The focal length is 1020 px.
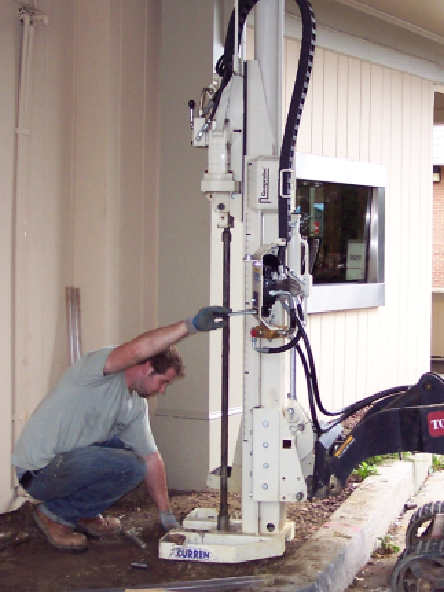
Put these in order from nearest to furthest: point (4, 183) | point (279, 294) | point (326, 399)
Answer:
1. point (279, 294)
2. point (4, 183)
3. point (326, 399)

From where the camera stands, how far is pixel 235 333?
7.74 meters

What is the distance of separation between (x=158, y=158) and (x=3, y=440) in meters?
2.33

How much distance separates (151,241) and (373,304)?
283 centimetres

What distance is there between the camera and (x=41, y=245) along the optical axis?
7.04 meters

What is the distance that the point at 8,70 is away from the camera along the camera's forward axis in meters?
6.70

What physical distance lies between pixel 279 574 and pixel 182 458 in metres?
2.14

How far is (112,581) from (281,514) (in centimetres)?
98

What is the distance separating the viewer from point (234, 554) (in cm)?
557

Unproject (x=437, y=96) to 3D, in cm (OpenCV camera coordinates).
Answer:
(292, -270, 1360)

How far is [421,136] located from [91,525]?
6.05 meters

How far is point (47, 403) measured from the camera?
615 centimetres

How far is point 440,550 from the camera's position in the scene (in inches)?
208

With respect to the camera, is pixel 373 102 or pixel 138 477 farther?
pixel 373 102

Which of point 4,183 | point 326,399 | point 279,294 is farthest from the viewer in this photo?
point 326,399

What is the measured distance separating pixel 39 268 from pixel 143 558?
2201 millimetres

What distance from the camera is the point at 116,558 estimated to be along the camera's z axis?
584 cm

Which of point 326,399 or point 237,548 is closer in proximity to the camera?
point 237,548

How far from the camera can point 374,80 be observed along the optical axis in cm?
962

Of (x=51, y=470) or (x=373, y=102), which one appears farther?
(x=373, y=102)

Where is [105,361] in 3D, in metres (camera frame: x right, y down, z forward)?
(-0.67, 0.38, 5.95)

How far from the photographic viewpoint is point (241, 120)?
18.2ft

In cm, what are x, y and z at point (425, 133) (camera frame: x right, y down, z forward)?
(217, -173, 1071)
